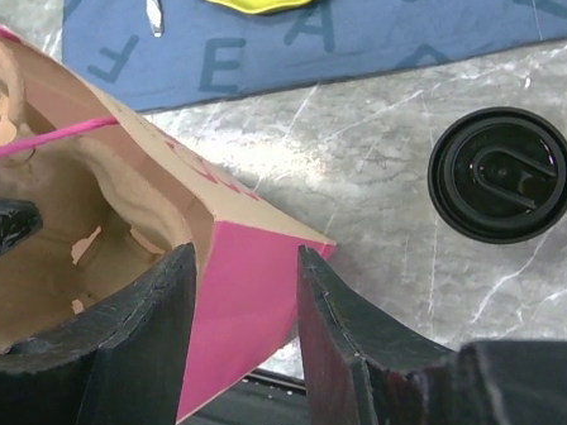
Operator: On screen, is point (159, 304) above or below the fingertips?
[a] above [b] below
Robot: b
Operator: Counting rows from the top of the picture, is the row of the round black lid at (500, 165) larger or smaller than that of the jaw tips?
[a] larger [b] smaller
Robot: b
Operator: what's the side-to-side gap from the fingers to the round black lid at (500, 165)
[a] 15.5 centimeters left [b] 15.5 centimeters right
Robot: b
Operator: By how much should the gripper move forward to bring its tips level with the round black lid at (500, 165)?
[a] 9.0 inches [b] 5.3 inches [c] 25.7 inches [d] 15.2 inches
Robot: b
